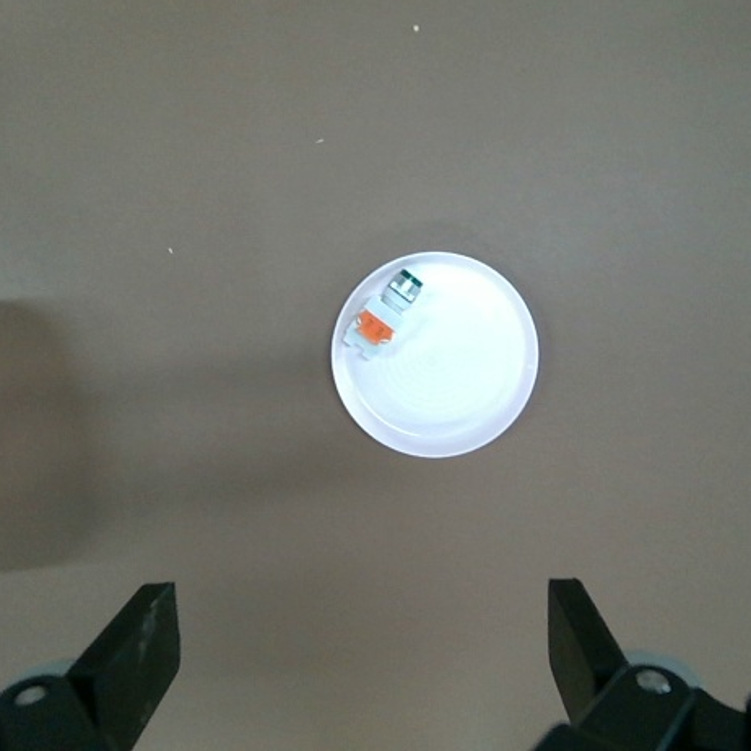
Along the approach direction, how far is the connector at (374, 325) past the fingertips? 392 millimetres
